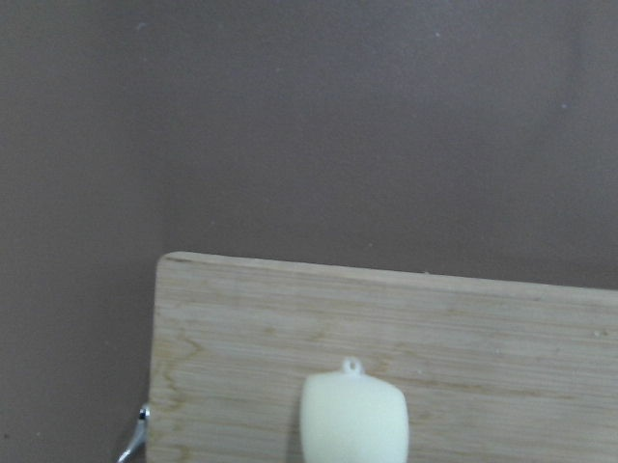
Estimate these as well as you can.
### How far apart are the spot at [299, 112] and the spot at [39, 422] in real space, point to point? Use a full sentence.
Between the spot at [299, 112] and the spot at [39, 422], the distance is 180 mm.

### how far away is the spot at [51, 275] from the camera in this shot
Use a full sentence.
Seen from the camera, the spot at [51, 275] lies at a depth of 196 mm.

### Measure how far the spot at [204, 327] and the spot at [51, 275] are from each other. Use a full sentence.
The distance separating the spot at [204, 327] and the spot at [51, 275] is roughly 79 mm.

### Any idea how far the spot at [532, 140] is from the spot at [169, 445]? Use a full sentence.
The 3D distance between the spot at [532, 140] and the spot at [169, 445] comes to 189 mm.

